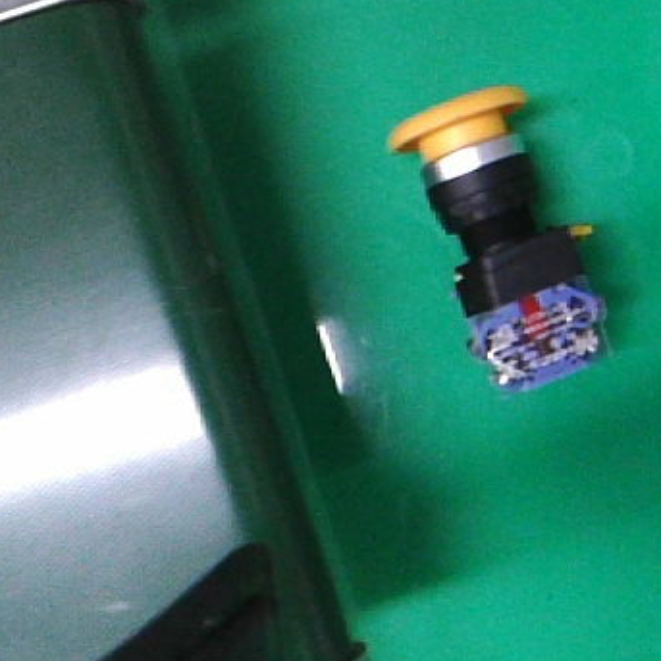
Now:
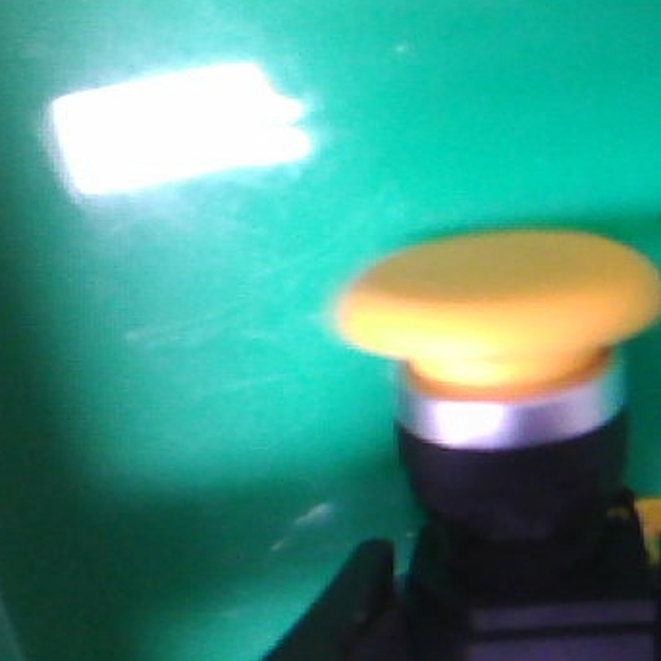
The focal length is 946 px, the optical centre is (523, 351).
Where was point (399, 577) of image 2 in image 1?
on the gripper
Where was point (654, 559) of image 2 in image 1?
on the gripper
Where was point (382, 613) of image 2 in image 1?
on the gripper
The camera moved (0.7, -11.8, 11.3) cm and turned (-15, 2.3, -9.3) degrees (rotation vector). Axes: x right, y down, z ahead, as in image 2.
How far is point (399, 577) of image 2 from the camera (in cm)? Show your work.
Same point in image 1: it moves with the camera, so can't triangulate
Estimated depth ≈ 10.1 cm
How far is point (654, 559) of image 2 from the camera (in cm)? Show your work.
Same point in image 1: it moves with the camera, so can't triangulate
Estimated depth ≈ 11.4 cm
